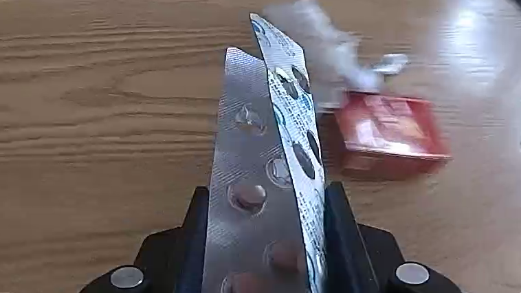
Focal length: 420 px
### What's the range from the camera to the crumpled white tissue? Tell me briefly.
Somewhere near 29.1 cm.

